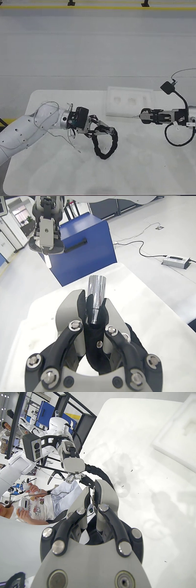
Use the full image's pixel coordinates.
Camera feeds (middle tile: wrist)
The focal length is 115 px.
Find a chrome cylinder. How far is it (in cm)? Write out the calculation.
Position in the image: (96, 285)
Opposite edges: (92, 323), (98, 275)
Span in pixels = √((98 - 92)² + (323 - 275)²) = 48 px
Real span ≈ 4.9 cm
Distance = focal length × real span / span in pixels = 115 × 4.9 / 48 = 11.7 cm
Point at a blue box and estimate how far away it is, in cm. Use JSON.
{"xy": [82, 252], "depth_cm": 64.7}
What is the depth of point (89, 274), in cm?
74.4
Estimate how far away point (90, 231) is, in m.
0.590
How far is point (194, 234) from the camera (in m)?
1.600
